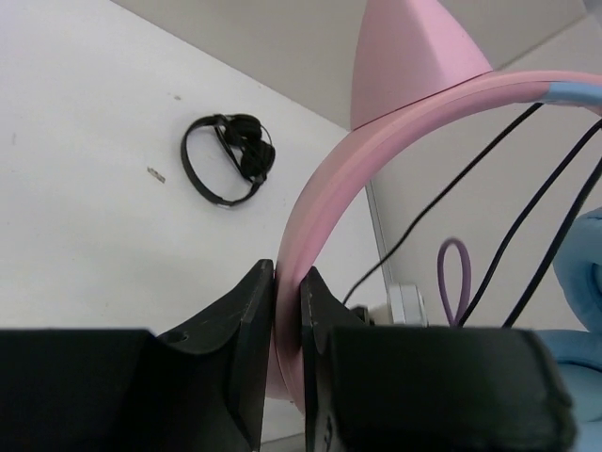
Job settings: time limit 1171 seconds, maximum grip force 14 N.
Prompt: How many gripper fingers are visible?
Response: Two fingers

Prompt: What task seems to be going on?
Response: The gripper is handling a pink and blue headset with a pointed ear.

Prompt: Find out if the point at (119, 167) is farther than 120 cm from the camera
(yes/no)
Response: No

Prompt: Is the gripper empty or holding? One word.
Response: Holding

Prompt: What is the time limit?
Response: 1171 seconds

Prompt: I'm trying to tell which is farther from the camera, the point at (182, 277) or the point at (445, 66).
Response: The point at (182, 277)

